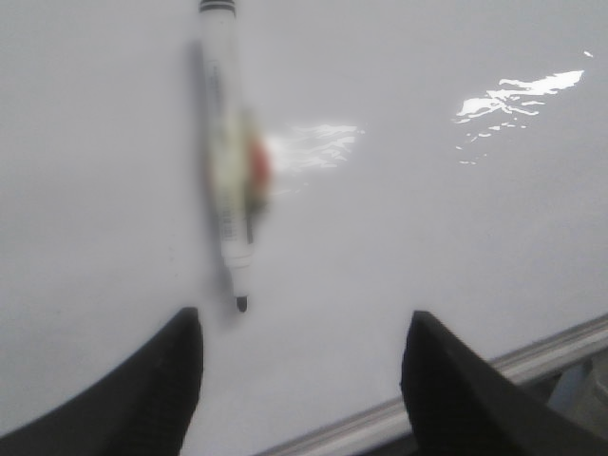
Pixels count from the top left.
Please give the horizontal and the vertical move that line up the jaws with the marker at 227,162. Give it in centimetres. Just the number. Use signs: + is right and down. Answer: [-3.1, -2.0]
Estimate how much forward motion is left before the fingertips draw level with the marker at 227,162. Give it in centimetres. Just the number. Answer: 9.9
